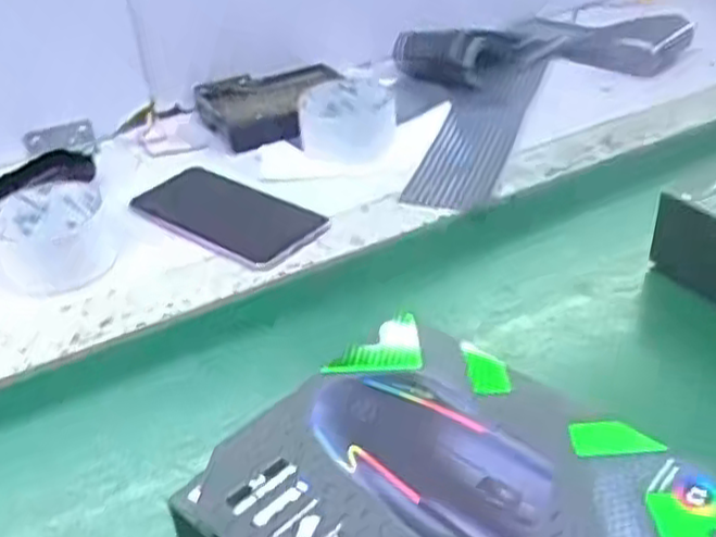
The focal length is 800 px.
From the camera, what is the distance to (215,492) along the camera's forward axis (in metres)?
0.33

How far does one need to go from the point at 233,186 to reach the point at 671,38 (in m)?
0.45

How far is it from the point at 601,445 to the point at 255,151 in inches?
16.81

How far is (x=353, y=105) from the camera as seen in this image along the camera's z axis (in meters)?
0.69

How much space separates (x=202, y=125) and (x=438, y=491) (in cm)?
46.7

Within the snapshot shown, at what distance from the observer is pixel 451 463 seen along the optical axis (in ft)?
1.12

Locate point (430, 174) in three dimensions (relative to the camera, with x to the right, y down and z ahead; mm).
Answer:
(61, -79, 681)

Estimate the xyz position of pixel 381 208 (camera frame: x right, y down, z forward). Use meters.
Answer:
(0.018, -0.045, 0.600)

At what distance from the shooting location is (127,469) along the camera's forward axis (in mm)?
413

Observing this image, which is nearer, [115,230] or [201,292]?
[201,292]

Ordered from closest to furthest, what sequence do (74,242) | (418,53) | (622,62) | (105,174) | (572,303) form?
(572,303), (74,242), (105,174), (418,53), (622,62)

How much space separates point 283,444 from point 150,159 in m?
0.41

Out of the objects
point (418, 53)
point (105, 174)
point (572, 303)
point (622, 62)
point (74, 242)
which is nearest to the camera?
point (572, 303)

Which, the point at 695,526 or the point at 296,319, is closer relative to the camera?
the point at 695,526

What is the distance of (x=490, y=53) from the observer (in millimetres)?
830

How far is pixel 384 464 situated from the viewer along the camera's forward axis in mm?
341

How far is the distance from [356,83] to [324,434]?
41.3 cm

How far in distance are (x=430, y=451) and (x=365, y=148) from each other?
0.38 metres

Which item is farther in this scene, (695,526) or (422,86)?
(422,86)

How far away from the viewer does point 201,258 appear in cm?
56.8

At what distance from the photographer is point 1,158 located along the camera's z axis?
26.97 inches

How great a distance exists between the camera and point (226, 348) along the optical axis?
1.585 feet

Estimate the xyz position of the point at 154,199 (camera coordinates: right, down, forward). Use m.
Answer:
(-0.162, -0.055, 0.638)
